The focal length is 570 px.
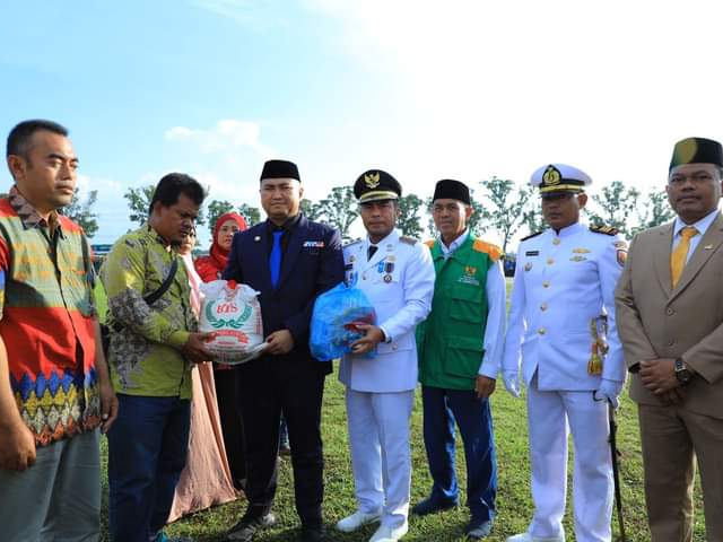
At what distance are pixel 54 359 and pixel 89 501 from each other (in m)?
0.73

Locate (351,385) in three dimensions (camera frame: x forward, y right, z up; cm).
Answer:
(404, -7, -82)

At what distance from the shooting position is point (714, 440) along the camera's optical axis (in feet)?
9.47

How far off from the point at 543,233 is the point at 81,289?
9.58ft

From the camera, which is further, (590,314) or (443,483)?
(443,483)

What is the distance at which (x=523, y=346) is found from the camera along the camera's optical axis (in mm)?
3920

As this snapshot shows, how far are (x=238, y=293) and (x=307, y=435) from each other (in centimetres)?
113

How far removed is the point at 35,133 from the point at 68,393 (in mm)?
1142

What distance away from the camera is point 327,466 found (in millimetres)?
5354

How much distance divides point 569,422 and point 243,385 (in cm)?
221

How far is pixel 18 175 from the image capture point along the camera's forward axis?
8.12 ft

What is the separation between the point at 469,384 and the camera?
4.12 meters

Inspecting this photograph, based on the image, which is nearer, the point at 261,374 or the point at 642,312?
the point at 642,312

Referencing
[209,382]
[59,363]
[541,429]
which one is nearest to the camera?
[59,363]

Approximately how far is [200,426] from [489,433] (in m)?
2.18

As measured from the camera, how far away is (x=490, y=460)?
4.10m

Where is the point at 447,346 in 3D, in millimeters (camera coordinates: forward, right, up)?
(4209, 646, -561)

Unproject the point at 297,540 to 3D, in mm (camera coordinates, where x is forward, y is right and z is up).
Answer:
(3890, -438, -1851)

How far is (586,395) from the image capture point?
3530mm

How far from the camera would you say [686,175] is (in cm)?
305

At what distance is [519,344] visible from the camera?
4.03 meters

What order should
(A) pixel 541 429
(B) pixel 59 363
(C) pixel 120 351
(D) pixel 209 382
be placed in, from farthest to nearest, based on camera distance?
1. (D) pixel 209 382
2. (A) pixel 541 429
3. (C) pixel 120 351
4. (B) pixel 59 363

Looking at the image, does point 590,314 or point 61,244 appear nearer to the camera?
point 61,244
